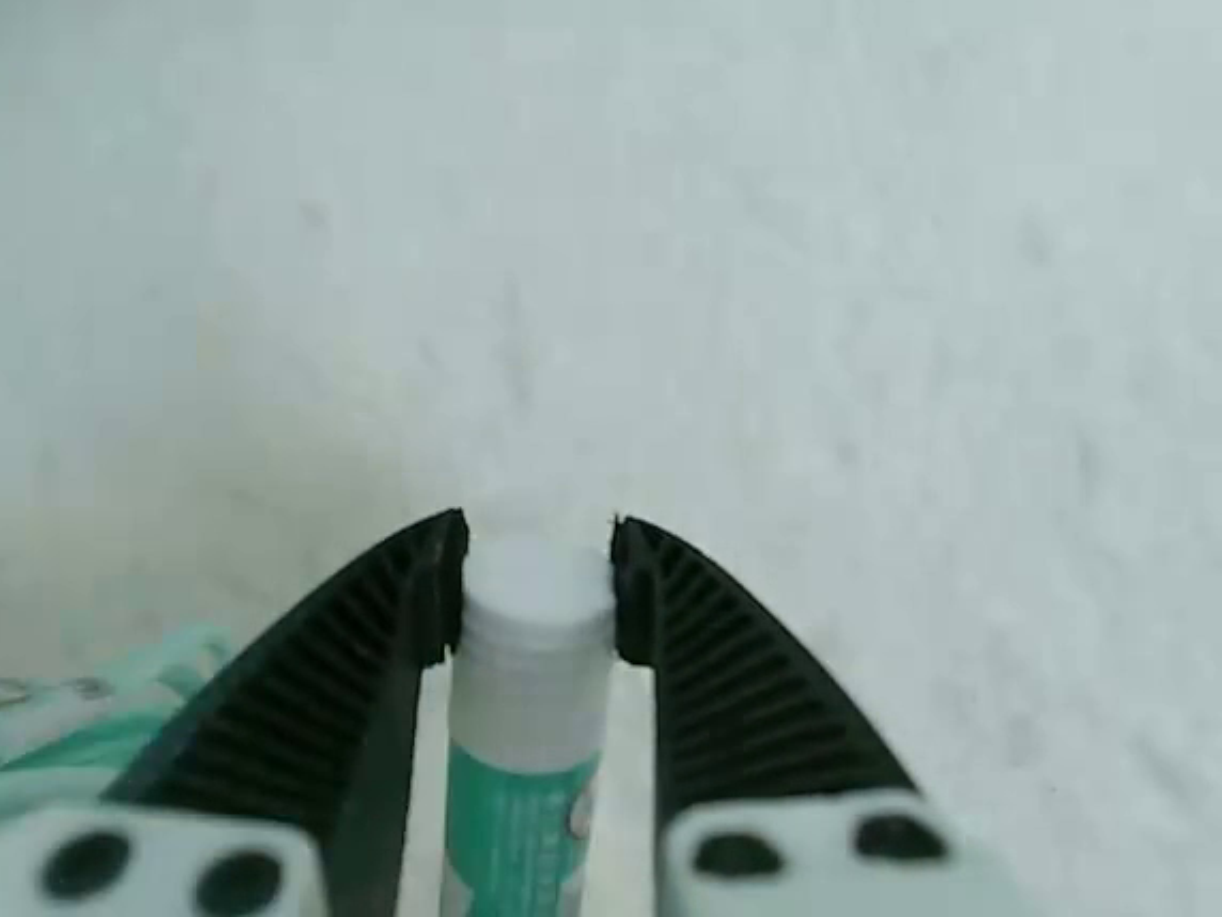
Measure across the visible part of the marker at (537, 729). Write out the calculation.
Actual size ≈ 2.2 cm
Edges: (450, 724), (605, 734)
Apparent size = √((605 - 450)² + (734 - 724)²) = 155 px
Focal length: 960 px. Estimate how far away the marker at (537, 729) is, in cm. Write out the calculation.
Distance from the camera = focal length × actual size / apparent size = 960 × 2.2 / 155 = 13.6 cm
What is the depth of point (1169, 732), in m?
0.22
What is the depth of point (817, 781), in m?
0.09
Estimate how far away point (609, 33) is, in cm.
27.5
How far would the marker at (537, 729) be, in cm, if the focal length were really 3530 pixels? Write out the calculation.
Distance from the camera = focal length × actual size / apparent size = 3530 × 2.2 / 155 = 50.1 cm
